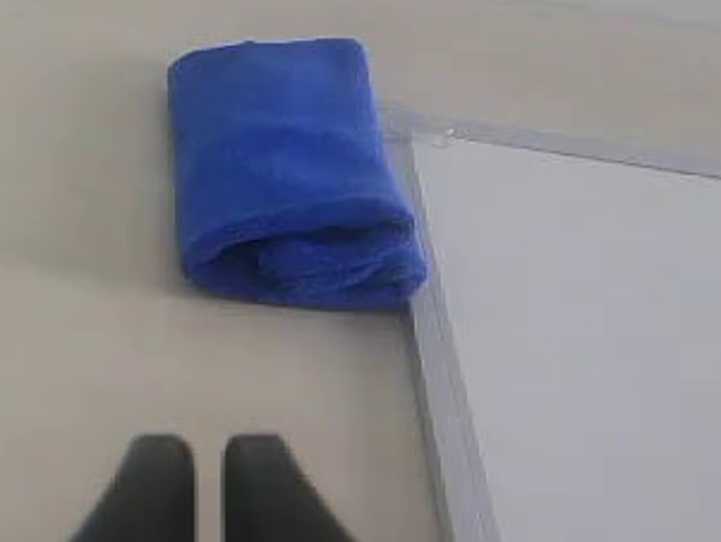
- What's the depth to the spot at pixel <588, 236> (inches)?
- It's 19.8 in away.
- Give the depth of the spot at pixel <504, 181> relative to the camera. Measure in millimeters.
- Looks like 520 mm.
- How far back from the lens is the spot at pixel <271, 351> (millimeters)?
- I'd estimate 394 mm.
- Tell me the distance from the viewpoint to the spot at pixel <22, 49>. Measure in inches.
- The spot at pixel <22, 49> sits about 20.0 in away.
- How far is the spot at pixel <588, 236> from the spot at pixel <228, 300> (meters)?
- roughly 0.169 m
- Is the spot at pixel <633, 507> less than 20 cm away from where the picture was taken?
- No.
